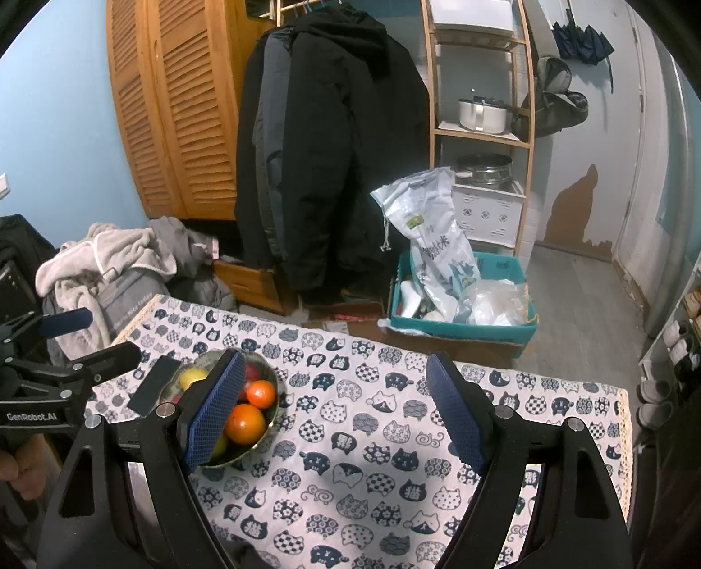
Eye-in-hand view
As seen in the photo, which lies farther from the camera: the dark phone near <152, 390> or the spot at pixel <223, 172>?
The spot at pixel <223, 172>.
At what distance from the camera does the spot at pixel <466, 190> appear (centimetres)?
The depth is 68.3 cm.
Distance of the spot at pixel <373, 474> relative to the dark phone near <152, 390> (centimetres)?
Straight line: 46.1 cm.
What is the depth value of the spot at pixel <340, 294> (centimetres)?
Looks like 104.2 cm.
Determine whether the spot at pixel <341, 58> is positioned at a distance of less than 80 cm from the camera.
yes
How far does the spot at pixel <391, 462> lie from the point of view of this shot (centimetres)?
The depth is 34.8 cm.
